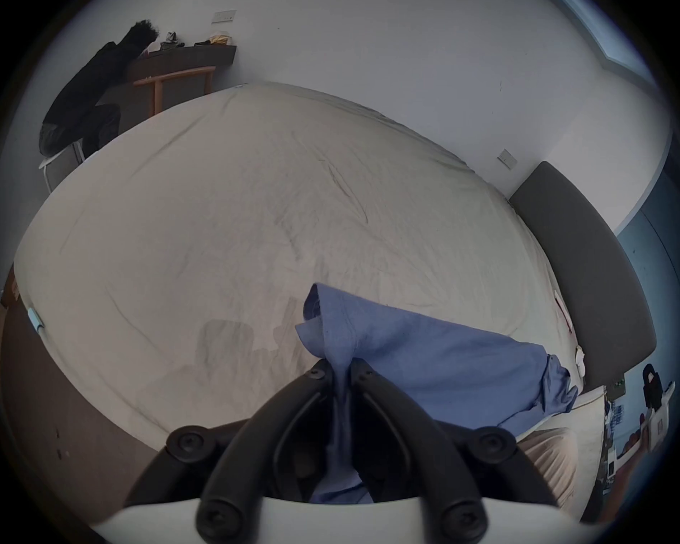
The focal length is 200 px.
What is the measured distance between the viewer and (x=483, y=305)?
31.8 cm

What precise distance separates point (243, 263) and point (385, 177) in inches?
15.09

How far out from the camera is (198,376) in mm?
137

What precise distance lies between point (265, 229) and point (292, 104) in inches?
26.57

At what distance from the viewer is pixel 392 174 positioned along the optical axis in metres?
0.466

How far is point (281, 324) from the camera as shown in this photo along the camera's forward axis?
191 mm

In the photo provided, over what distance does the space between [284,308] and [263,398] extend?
9.1cm

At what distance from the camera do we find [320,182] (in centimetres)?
33.9

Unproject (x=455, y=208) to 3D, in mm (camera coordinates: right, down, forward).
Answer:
(333, -184, 510)

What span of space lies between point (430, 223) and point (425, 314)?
22.8 centimetres

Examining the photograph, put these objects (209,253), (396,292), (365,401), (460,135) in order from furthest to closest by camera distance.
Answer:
(460,135) > (396,292) > (209,253) > (365,401)

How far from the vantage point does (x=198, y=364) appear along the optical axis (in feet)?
0.468

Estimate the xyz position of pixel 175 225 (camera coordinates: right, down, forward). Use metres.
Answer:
(-0.208, -0.059, 0.199)

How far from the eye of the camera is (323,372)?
92mm

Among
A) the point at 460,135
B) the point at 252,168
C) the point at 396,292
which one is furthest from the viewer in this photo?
the point at 460,135

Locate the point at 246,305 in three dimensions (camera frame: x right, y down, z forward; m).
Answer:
(-0.093, 0.034, 0.188)

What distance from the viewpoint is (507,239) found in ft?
1.963

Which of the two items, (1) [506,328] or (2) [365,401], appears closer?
(2) [365,401]

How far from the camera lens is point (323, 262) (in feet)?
0.814

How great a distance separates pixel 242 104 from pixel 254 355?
2.483 feet

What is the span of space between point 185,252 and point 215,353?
4.74 inches

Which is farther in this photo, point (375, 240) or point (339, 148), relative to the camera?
point (339, 148)

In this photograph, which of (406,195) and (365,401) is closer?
(365,401)
